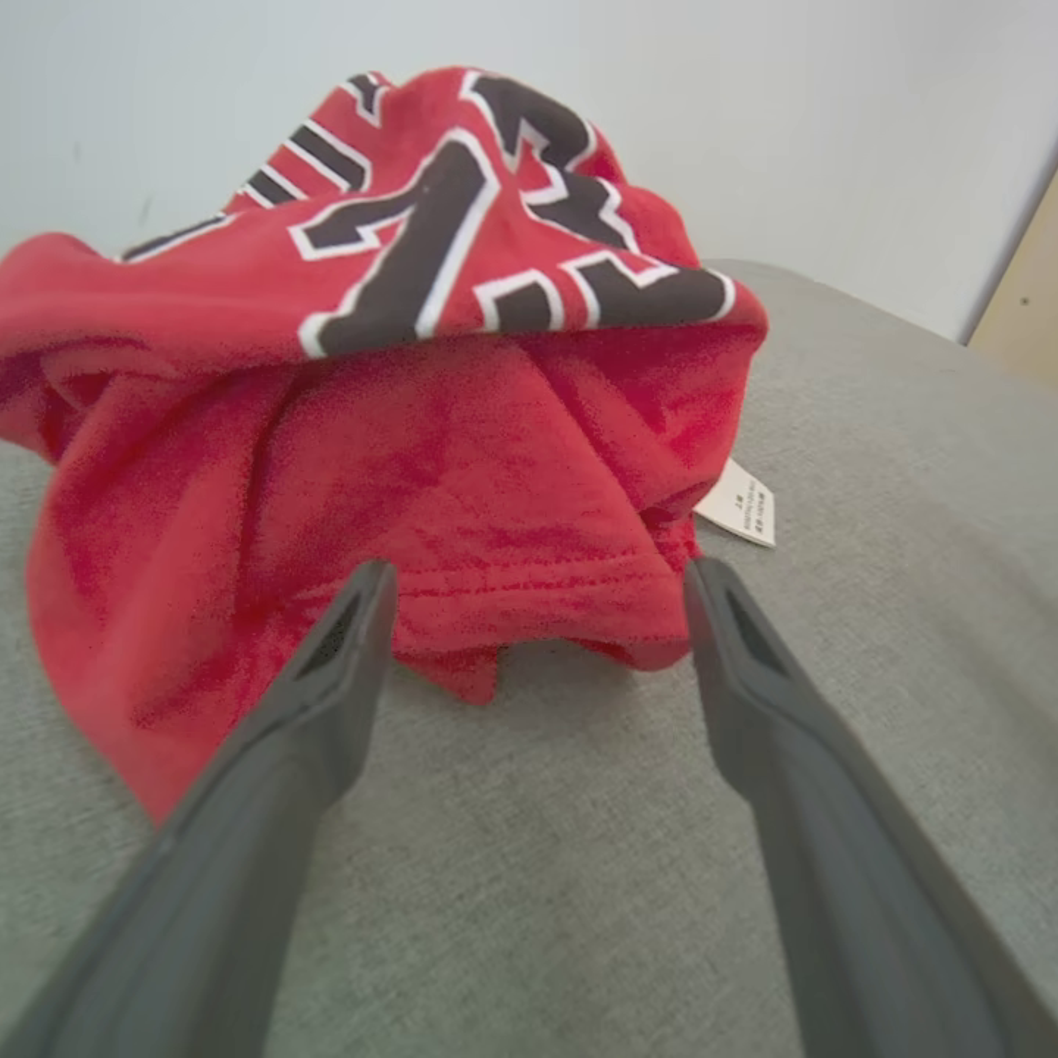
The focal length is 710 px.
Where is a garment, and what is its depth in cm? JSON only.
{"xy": [404, 369], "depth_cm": 13.1}
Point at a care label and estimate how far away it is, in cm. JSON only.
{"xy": [738, 504], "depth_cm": 24.9}
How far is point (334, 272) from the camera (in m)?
0.125
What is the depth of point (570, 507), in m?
0.137
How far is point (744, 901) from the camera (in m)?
0.153
